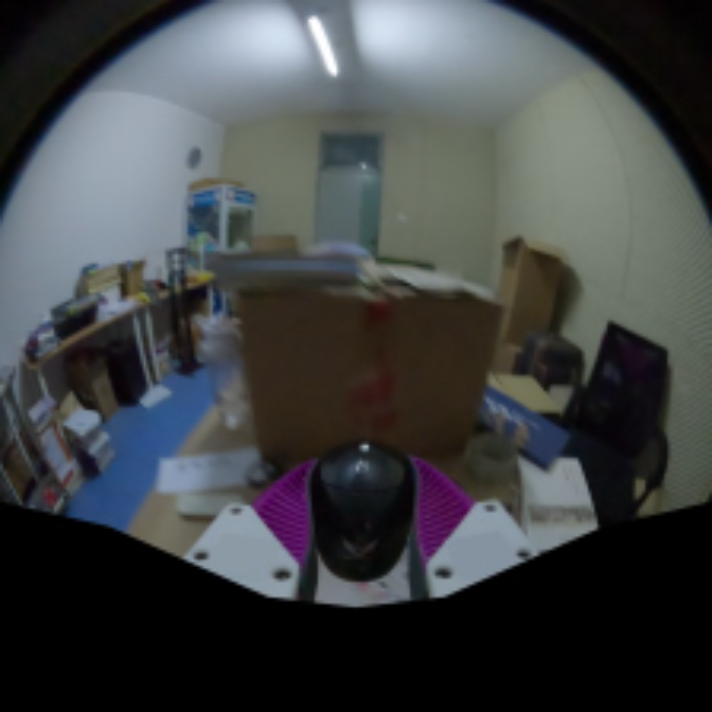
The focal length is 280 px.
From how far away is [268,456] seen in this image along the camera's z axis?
1.573 feet

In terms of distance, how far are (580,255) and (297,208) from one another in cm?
330.9

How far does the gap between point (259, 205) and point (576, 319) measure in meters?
3.90

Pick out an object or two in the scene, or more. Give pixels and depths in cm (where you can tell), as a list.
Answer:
- dark chair (627, 389)
- strip light (325, 46)
- long desk (112, 335)
- big cardboard box (367, 360): 41.3 cm
- door (351, 198): 320.9 cm

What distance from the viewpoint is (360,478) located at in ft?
0.37

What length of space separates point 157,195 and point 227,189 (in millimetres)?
875

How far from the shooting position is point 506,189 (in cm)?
264.0

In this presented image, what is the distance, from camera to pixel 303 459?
48.9 centimetres

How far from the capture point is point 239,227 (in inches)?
122.88

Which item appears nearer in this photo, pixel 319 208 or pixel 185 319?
pixel 185 319

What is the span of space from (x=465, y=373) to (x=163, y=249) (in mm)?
3340

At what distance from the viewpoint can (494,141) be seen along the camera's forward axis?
2654 mm

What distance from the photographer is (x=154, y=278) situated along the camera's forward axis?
2.36 metres

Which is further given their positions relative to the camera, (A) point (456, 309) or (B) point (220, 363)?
(B) point (220, 363)

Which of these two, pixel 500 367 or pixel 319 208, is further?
pixel 319 208

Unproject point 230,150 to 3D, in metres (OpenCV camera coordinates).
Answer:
(-1.886, -3.054, 2.953)

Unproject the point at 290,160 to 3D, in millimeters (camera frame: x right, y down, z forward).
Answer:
(-898, -2660, 3030)

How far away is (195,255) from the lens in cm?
277.5
